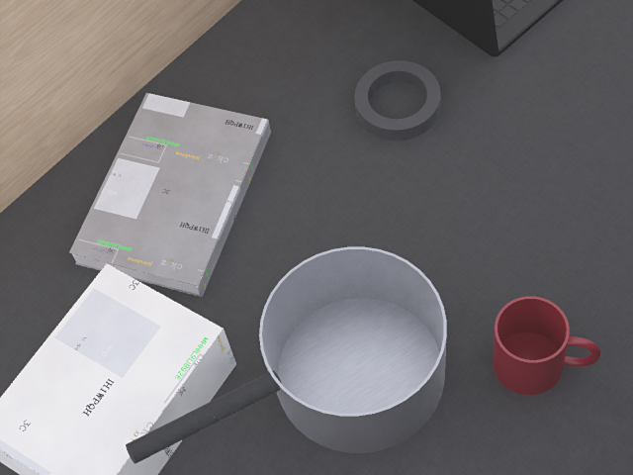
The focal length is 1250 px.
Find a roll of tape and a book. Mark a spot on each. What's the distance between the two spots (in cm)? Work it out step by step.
Roll of tape: pixel (394, 75), depth ~ 161.5 cm
Book: pixel (172, 193), depth ~ 154.0 cm
Offset across the image ~ 31.9 cm
Depth offset = 161.5 - 154.0 = 7.5 cm
Straight-line distance = sqrt(offset across the image**2 + depth offset**2) = sqrt(31.9**2 + 7.5**2) = 32.8 cm
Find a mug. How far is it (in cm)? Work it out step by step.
Location: (534, 340)
Edge pixels: (498, 313), (560, 375)
Apparent size = sqrt((560 - 498)**2 + (375 - 313)**2) = 88 px
Actual size ~ 9.7 cm
Depth = focal length * actual size / apparent size = 1250 * 9.7 / 88 = 137.8 cm
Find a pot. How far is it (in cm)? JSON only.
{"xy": [340, 355], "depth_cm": 143.4}
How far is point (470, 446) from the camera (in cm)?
136.7
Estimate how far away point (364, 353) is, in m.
1.43
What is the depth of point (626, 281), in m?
1.45
